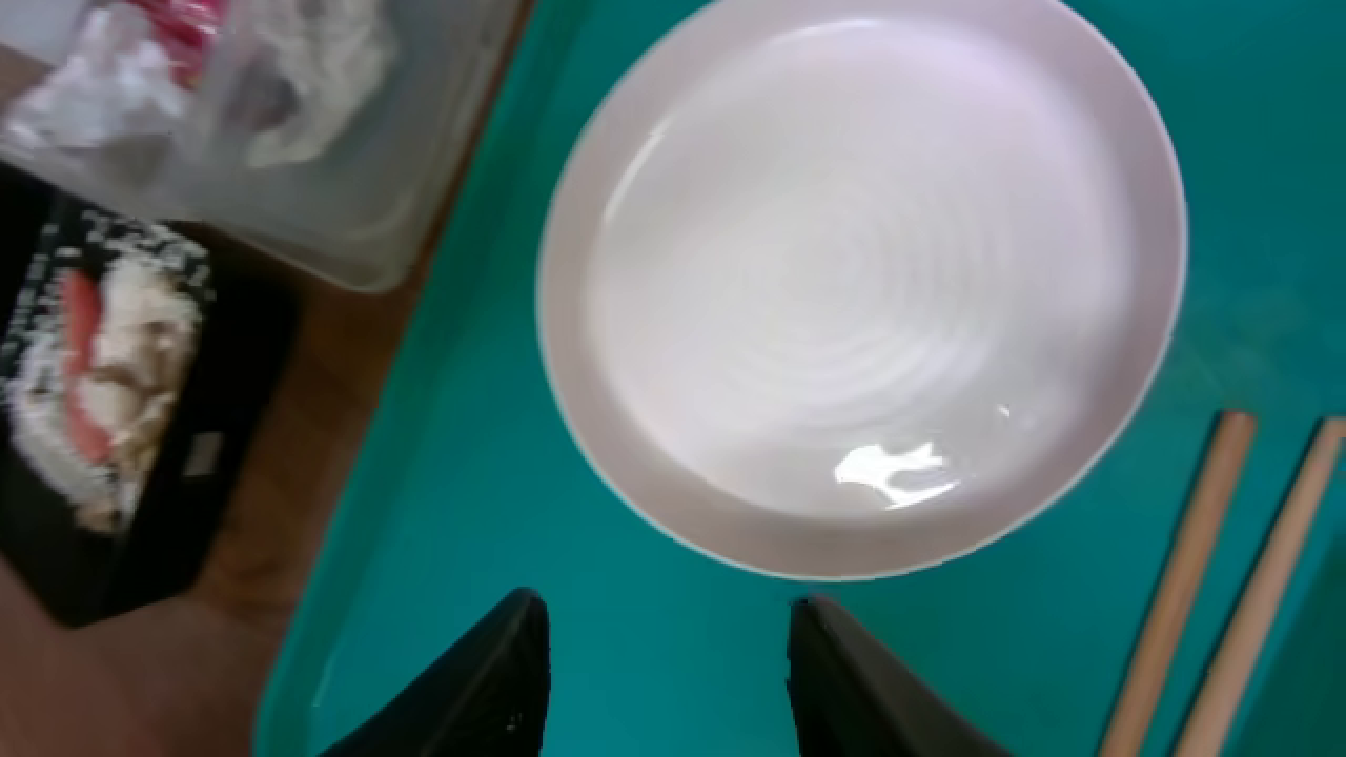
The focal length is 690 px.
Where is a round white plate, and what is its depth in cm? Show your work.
Location: (863, 274)
Opposite edges: (537, 290), (1183, 290)
Size in the image = 1183 - 537 = 646 px
True size ≈ 18.5 cm
Distance = focal length * true size / size in the image = 690 * 18.5 / 646 = 19.8 cm
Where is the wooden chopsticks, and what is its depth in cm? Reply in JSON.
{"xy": [1189, 564], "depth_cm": 16.7}
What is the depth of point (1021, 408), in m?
0.185
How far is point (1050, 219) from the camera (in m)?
0.188
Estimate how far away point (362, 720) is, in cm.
27.8
